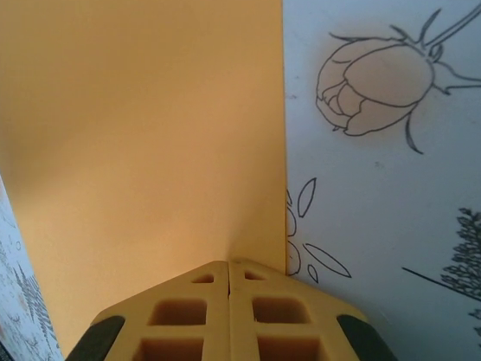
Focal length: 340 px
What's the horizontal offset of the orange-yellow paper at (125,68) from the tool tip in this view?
left by 2.7cm

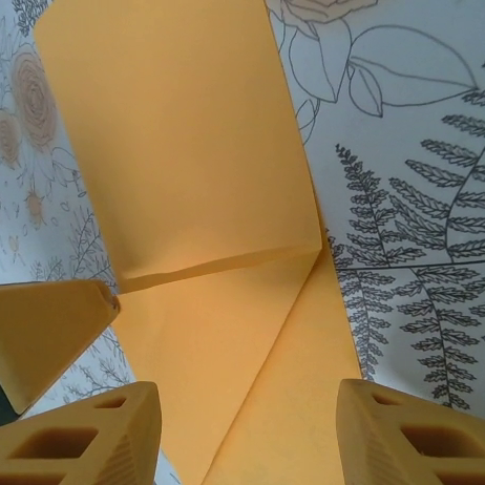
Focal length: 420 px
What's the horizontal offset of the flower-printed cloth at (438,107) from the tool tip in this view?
right by 3.5cm

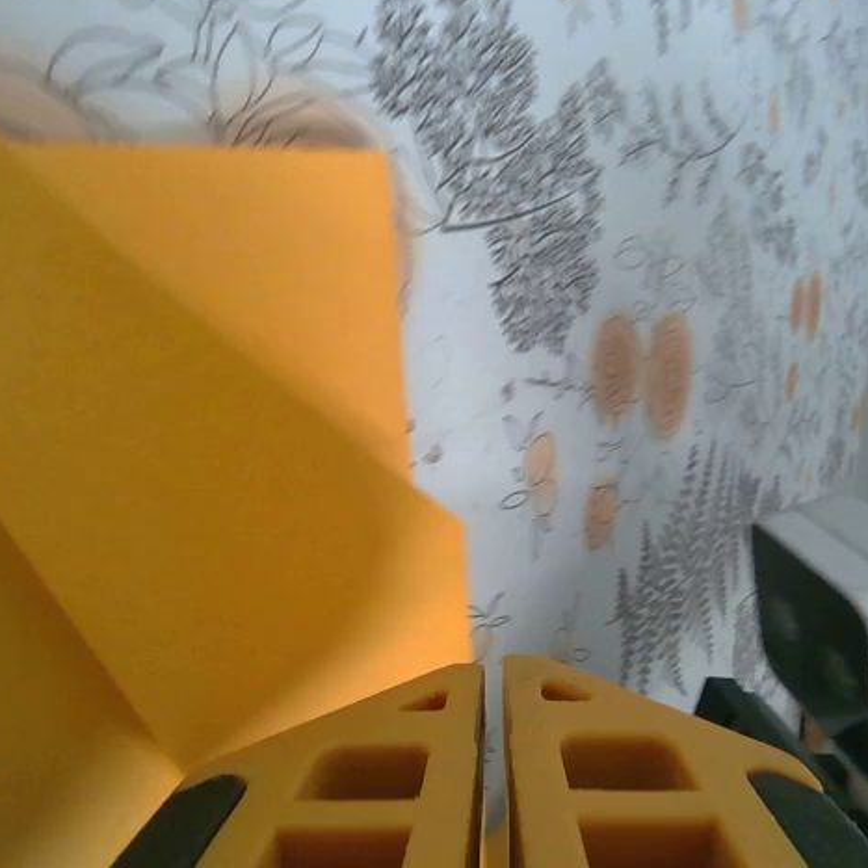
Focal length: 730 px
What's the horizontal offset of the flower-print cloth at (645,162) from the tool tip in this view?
right by 4.1cm

